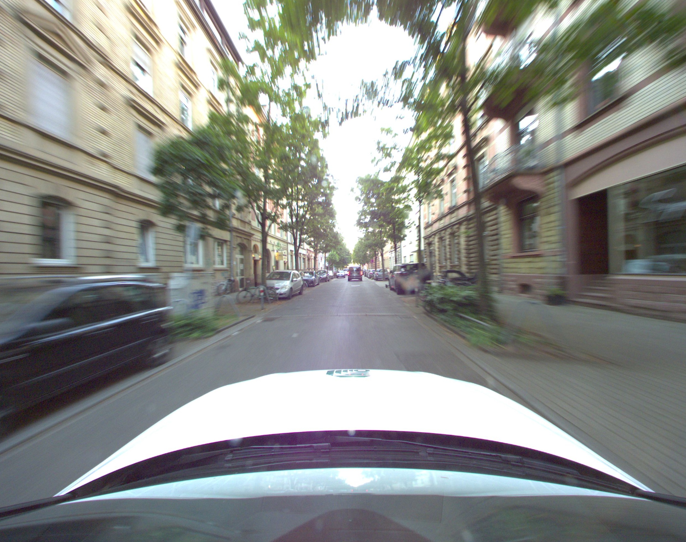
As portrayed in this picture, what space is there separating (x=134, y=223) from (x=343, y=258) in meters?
56.9

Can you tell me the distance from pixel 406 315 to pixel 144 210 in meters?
10.8

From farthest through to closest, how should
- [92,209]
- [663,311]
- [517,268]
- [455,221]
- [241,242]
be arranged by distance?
[241,242]
[455,221]
[517,268]
[92,209]
[663,311]

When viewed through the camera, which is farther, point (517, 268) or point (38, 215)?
point (517, 268)

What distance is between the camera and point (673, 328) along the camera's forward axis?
5136mm

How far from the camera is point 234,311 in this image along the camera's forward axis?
10689 mm

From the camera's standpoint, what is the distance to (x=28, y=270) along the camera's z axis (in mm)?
6610

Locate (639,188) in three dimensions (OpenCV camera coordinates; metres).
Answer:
(9.86, -2.69, 8.74)

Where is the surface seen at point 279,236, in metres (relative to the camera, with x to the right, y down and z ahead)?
(-6.96, -3.75, 29.25)

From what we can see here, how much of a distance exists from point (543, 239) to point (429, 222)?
15122 mm

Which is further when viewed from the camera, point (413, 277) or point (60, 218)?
point (413, 277)

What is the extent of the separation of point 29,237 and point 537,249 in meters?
15.3

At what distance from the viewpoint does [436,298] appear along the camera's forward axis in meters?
7.85

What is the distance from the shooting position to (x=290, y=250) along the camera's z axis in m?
33.9

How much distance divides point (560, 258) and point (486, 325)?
5582 mm

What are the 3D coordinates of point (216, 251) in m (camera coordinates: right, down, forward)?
(-7.97, -1.24, 16.85)

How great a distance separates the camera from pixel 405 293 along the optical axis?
51.0ft

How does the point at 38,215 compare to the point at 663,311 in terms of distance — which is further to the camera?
the point at 38,215

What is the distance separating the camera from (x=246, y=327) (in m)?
7.96

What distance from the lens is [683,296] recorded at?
17.9 ft

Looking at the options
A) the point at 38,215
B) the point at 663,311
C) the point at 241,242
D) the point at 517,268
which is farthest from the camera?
the point at 241,242

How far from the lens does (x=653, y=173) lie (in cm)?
604

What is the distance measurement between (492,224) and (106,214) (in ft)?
50.9
